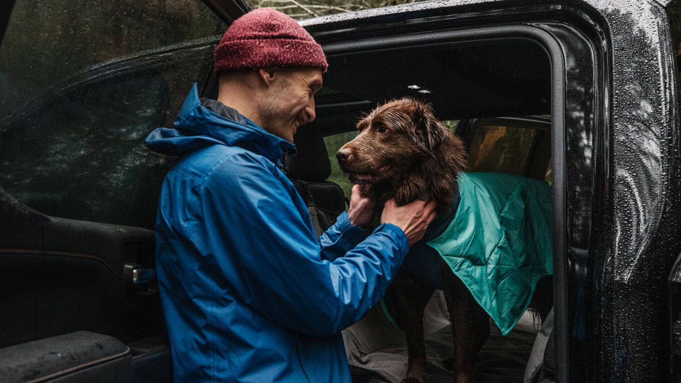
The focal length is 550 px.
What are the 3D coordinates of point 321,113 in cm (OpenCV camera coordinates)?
(-13, -52, 371)

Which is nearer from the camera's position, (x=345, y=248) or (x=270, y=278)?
(x=270, y=278)

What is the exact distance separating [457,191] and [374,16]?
3.28 feet

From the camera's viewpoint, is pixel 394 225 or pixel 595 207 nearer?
pixel 595 207

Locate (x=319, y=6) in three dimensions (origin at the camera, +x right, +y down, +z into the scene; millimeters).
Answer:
(-384, -3318, 9978)

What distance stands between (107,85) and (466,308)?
81.4 inches

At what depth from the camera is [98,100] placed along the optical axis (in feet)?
4.90

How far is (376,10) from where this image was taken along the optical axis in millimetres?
2075

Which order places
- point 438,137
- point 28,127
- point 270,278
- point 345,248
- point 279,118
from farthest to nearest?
point 438,137, point 345,248, point 279,118, point 270,278, point 28,127

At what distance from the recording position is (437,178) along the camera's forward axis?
2690mm

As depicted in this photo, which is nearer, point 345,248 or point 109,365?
point 109,365

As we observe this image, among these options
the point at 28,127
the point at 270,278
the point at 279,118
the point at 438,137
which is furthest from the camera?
the point at 438,137

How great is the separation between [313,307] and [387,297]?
166cm

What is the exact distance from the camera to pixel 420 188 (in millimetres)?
2658

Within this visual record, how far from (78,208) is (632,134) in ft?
4.80

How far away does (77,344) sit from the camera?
127cm

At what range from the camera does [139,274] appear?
160cm

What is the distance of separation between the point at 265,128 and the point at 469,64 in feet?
3.83

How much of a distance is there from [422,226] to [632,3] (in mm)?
1147

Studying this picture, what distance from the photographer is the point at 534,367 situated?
6.58 feet

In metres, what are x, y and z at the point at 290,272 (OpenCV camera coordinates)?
(-0.13, 0.22, 1.49)

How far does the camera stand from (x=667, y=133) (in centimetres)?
143

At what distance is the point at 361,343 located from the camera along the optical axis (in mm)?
3150
